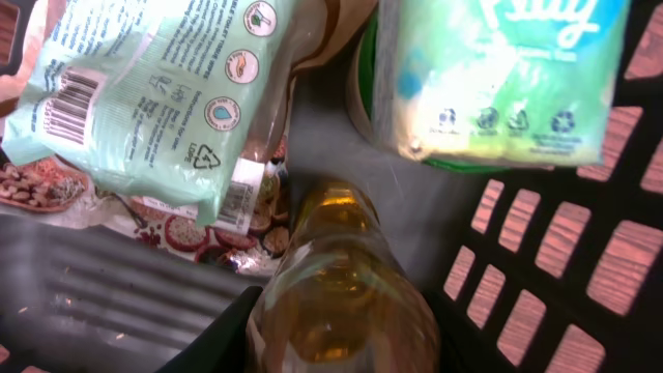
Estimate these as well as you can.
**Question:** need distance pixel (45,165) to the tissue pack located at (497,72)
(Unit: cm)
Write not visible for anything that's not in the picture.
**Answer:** 19.2 cm

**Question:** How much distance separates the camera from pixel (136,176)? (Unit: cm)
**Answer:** 12.6 cm

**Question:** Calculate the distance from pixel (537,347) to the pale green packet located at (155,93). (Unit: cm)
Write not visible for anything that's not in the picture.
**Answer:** 16.0 cm

